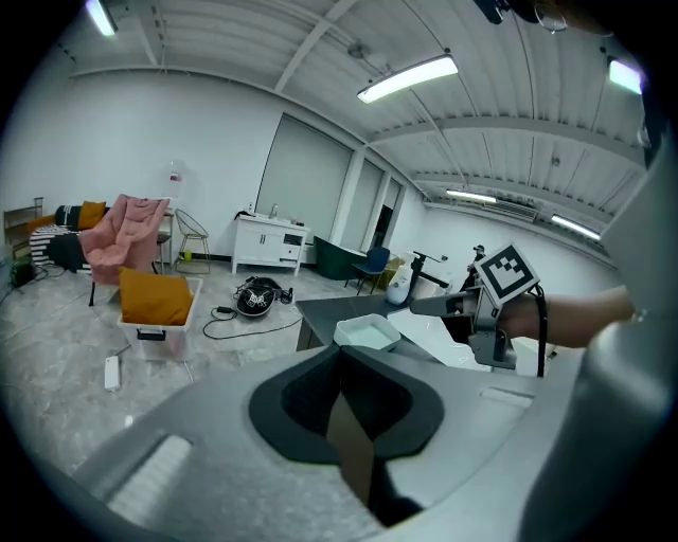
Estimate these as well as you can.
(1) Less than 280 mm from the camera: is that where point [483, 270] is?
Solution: Yes.
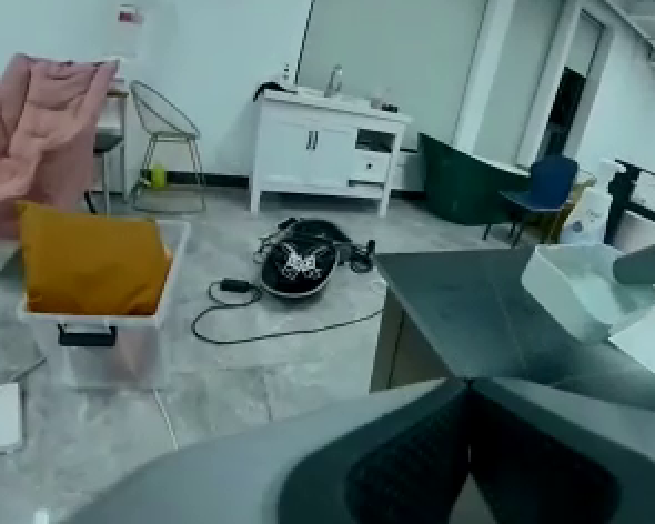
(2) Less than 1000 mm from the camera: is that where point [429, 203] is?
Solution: No.
